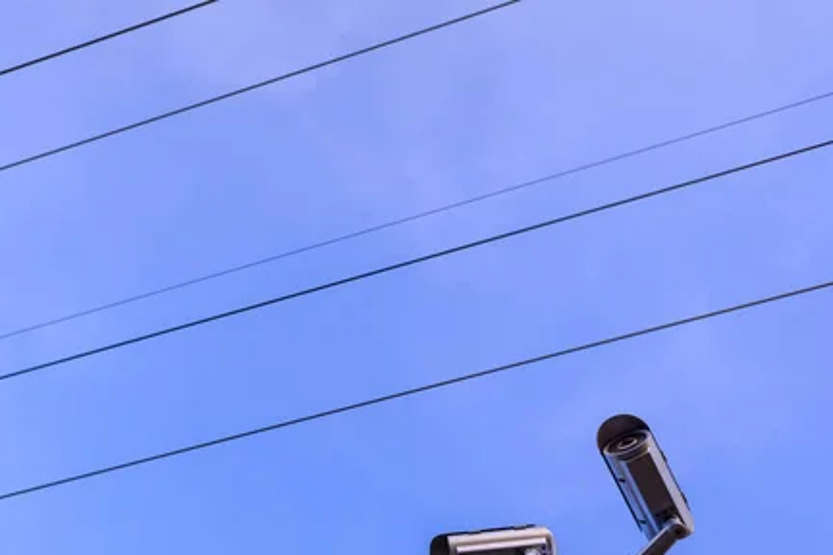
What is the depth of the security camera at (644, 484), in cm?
285.2
